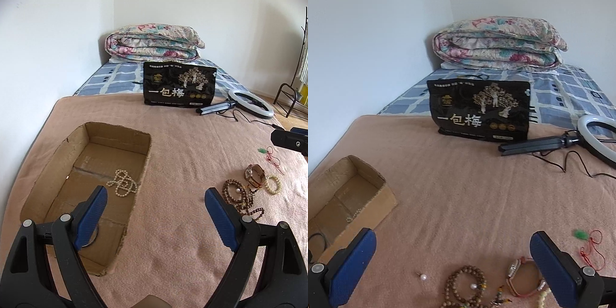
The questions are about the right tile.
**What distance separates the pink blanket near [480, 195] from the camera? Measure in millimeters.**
That's 334 millimeters.

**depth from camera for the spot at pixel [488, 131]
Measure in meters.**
Approximately 0.433 meters.

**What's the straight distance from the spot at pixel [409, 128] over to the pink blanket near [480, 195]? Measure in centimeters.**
Estimated: 31.6 centimeters.

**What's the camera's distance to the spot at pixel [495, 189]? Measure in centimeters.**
Roughly 34.1 centimeters.

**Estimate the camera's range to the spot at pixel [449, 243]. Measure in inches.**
Estimated at 10.5 inches.

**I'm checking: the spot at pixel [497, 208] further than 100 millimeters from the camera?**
Yes.

